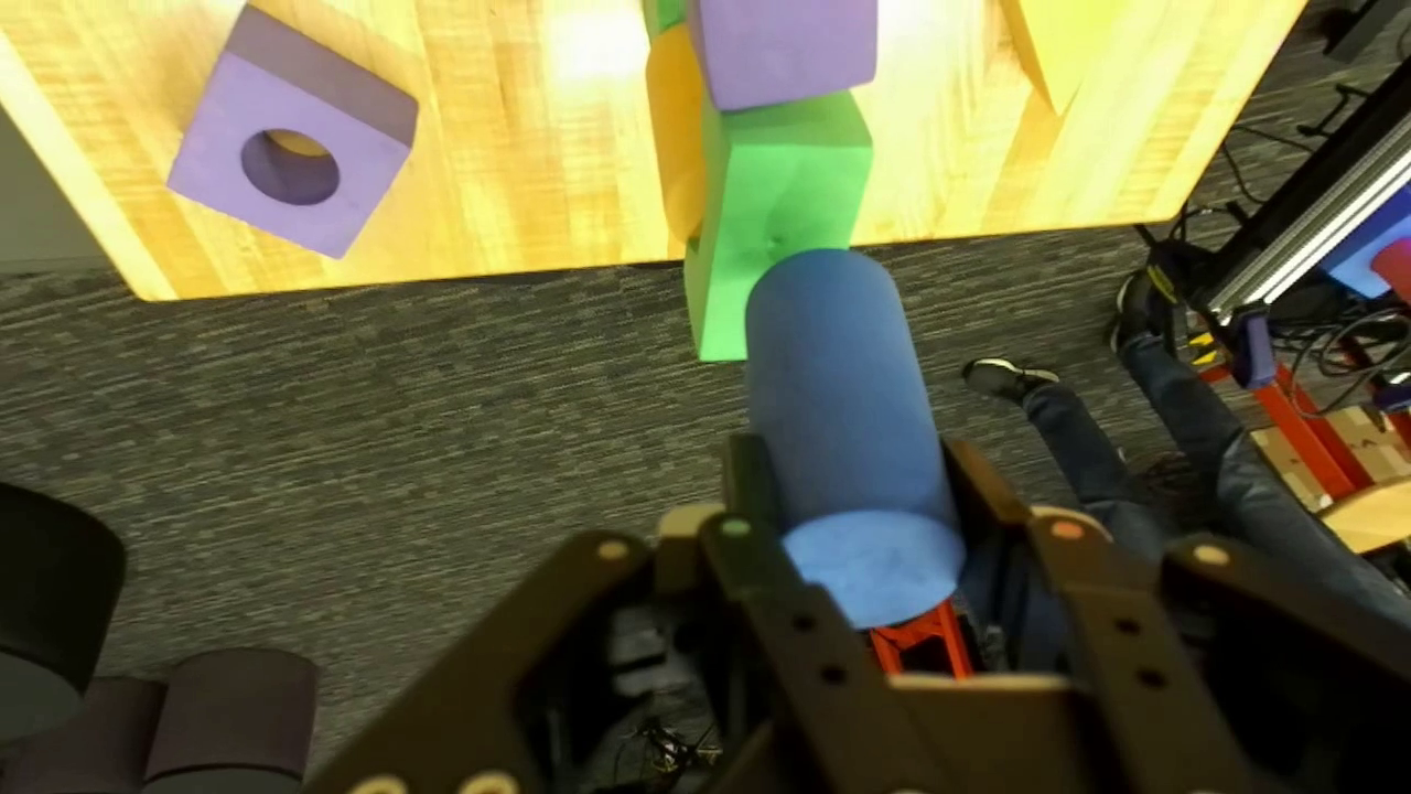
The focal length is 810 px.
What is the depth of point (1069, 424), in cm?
231.0
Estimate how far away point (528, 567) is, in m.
3.065
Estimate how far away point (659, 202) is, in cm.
43.6
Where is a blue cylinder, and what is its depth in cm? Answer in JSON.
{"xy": [842, 374], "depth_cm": 17.0}
